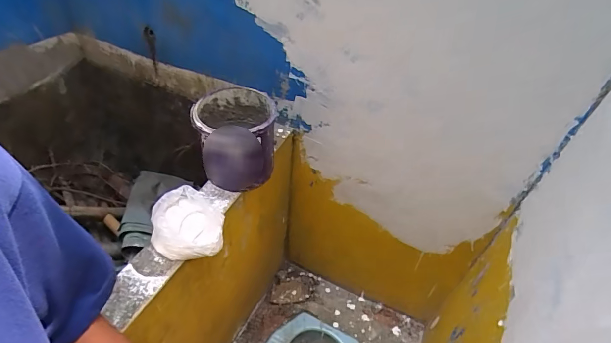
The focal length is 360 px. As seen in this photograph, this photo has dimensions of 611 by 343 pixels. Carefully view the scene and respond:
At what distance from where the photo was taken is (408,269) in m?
1.235

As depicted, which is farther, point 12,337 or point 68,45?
point 68,45

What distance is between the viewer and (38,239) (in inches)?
10.89

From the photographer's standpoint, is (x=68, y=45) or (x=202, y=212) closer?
(x=202, y=212)

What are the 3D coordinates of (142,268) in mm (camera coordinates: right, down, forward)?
(-324, 194, 722)

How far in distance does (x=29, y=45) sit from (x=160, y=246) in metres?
0.826

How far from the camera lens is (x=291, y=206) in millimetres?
1278

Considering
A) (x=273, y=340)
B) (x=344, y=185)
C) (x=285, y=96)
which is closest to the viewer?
(x=285, y=96)

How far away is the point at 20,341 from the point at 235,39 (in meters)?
0.833

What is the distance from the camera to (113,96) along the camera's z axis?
49.41 inches

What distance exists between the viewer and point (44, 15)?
103.9 centimetres

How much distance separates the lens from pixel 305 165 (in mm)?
1118

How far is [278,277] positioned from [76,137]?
3.042 ft

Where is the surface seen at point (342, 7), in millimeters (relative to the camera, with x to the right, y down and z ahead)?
(77, -344, 758)

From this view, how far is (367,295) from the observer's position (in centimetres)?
144.3

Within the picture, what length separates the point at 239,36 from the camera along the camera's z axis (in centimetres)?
92.5

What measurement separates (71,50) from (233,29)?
65.0 centimetres

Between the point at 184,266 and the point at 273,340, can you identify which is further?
the point at 273,340

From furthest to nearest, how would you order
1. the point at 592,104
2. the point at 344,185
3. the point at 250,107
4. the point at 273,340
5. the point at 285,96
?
1. the point at 273,340
2. the point at 344,185
3. the point at 285,96
4. the point at 250,107
5. the point at 592,104

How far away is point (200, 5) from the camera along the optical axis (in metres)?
0.927

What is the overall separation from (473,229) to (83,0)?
1.294 m

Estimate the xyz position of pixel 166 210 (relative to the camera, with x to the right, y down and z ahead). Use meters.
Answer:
(-0.295, 0.084, 0.769)

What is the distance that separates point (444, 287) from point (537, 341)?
0.702 metres
